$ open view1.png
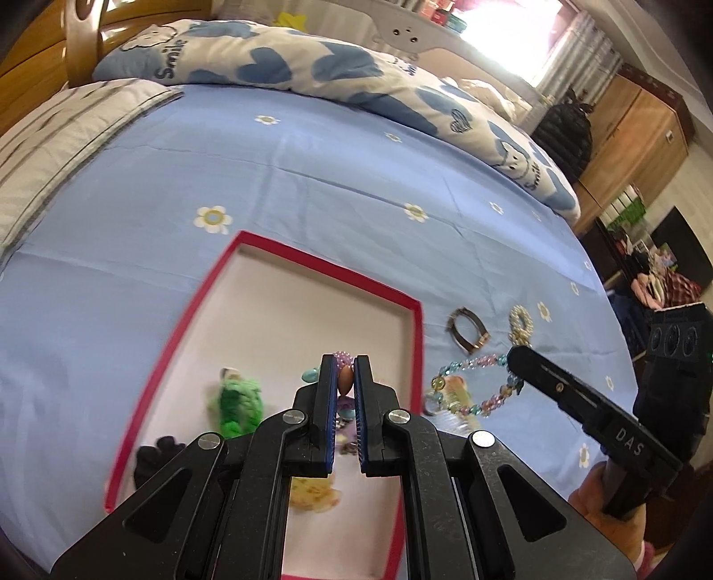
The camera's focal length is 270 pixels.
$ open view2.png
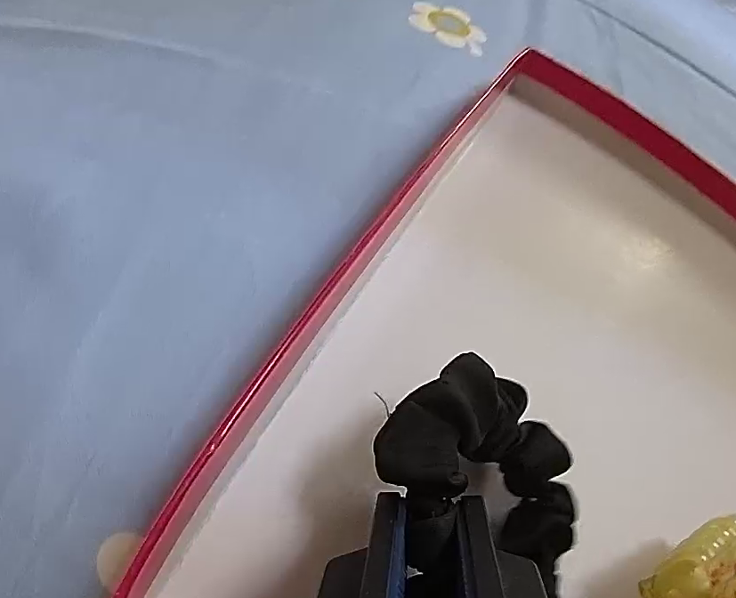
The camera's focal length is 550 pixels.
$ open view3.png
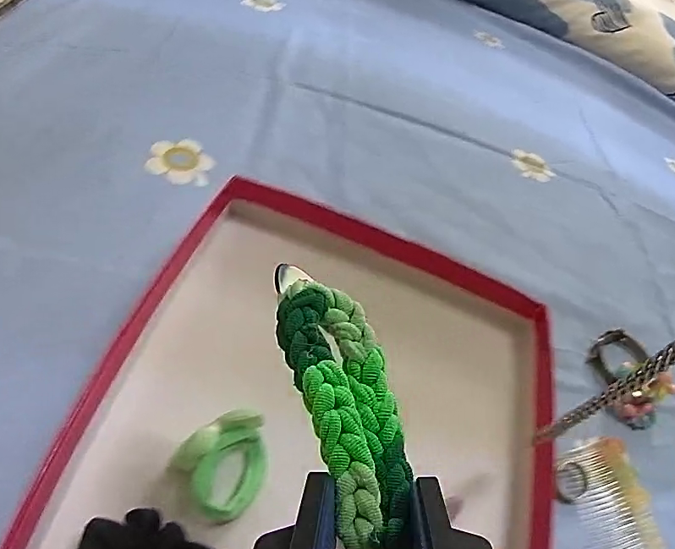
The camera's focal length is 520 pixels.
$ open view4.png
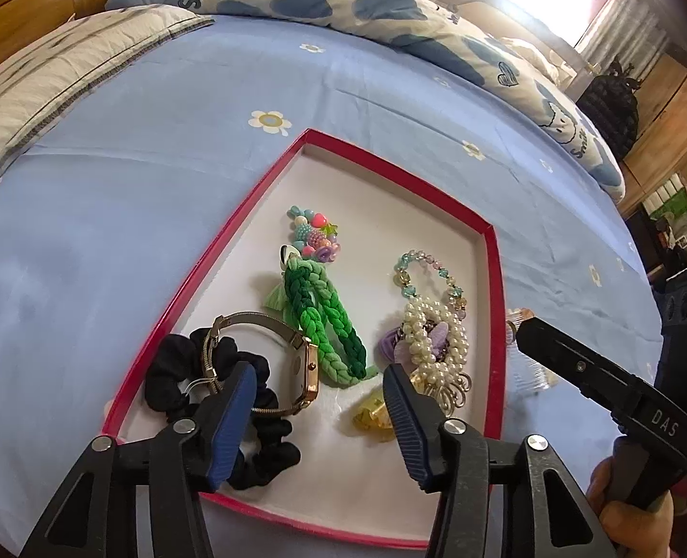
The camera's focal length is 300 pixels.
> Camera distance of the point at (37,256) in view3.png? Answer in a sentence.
The point at (37,256) in view3.png sits about 25.8 cm away.
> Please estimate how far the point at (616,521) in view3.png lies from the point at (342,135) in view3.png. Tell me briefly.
Roughly 33.6 cm.
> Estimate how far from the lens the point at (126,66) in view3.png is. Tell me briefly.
Roughly 40.0 cm from the viewpoint.
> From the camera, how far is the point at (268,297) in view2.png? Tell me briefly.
Maybe 16.6 cm.
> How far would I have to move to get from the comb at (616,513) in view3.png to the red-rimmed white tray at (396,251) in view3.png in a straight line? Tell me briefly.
Just about 20.7 cm.
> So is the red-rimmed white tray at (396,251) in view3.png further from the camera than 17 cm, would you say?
Yes.
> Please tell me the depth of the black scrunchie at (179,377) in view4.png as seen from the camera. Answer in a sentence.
It's about 11.8 cm away.
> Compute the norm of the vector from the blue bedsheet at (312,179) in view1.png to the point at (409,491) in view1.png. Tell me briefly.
Roughly 41.4 cm.
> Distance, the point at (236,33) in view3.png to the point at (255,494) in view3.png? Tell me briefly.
Looks like 43.9 cm.
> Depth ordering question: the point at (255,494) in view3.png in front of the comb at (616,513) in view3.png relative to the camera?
Yes.
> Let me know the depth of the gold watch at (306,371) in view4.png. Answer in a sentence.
Its depth is about 14.2 cm.
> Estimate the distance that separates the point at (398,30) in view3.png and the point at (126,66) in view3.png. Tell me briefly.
33.6 cm or so.
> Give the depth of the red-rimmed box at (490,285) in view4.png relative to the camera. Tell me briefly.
Around 24.6 cm.
